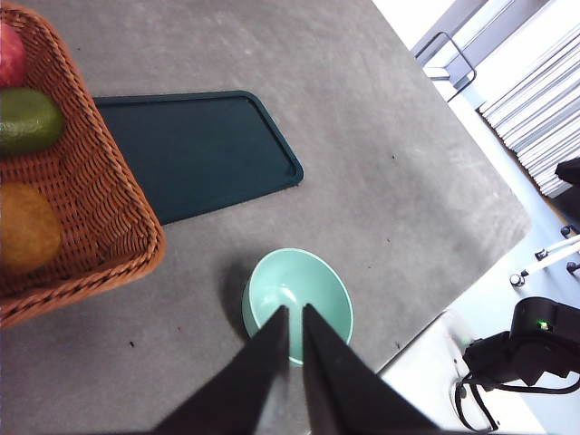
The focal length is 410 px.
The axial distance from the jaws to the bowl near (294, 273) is 0.30 metres.
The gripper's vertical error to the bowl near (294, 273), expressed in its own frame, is 0.15 metres down.
